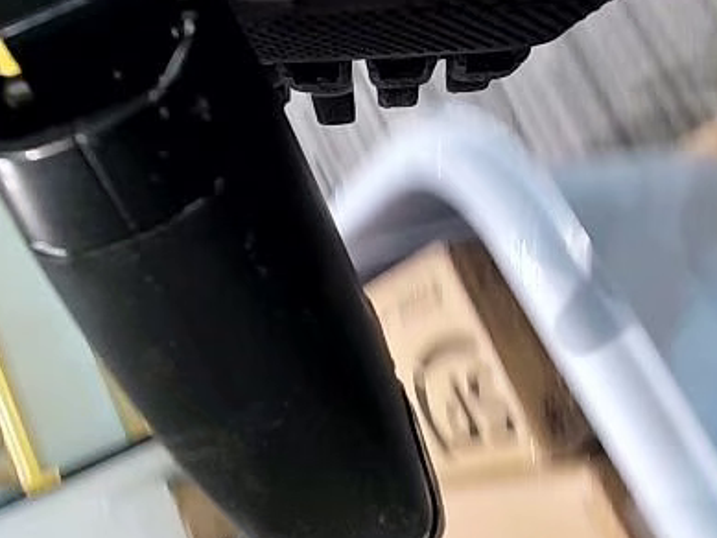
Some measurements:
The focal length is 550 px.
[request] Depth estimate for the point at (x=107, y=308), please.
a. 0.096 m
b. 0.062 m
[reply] b
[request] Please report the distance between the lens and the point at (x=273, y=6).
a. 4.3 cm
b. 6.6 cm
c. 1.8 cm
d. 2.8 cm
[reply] b
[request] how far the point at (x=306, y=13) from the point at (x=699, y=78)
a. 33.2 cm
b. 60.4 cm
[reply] b
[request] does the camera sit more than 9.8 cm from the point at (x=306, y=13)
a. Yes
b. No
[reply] b
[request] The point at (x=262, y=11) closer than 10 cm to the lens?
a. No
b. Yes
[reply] b
